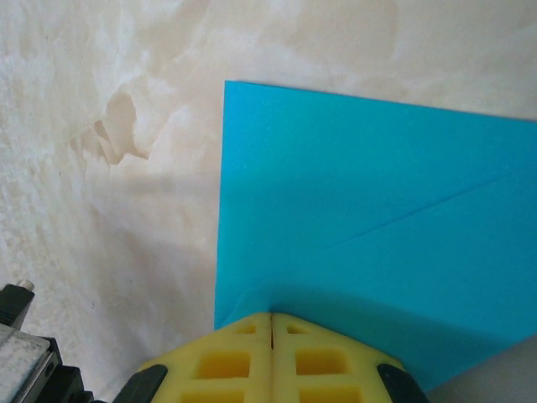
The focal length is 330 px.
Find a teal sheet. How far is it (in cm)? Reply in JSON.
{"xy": [379, 220], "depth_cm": 6.6}
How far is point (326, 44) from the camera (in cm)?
6.7
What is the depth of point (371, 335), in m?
0.07
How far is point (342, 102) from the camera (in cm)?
6.6
